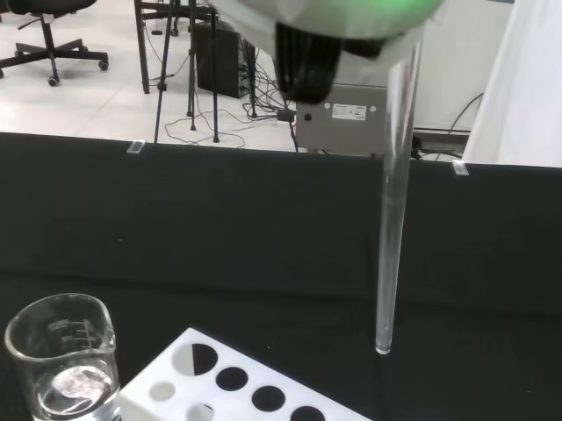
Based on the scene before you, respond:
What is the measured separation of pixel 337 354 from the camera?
492 millimetres

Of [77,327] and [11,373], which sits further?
[11,373]

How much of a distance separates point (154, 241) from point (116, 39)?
12.301ft

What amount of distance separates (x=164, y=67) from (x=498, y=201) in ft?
5.166

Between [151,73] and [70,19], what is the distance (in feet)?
5.382

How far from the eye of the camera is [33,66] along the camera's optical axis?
11.200 ft

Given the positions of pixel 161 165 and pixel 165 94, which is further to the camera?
pixel 165 94

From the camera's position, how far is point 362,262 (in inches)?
24.08

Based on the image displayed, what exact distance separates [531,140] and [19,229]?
1.109 meters

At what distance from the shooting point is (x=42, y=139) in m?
0.846

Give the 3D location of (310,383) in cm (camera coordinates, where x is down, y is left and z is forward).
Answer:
(14.9, -2.3, 46.3)

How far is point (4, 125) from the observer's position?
2.628 metres

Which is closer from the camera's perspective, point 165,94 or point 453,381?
point 453,381

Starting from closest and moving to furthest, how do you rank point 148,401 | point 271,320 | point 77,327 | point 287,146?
point 148,401 → point 77,327 → point 271,320 → point 287,146

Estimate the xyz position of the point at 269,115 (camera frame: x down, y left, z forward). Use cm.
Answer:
(-52.2, 7.9, 290.5)

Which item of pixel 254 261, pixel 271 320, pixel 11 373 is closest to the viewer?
pixel 11 373

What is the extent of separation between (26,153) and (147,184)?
8.20 inches

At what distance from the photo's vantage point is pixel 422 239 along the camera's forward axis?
0.658 metres

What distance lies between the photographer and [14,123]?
2662mm

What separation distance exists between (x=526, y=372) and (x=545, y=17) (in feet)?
3.206

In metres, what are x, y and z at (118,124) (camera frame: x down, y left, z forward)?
(-0.433, 0.827, 2.696)

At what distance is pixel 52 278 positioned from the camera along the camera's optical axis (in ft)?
1.858

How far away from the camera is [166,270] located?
58.4 cm
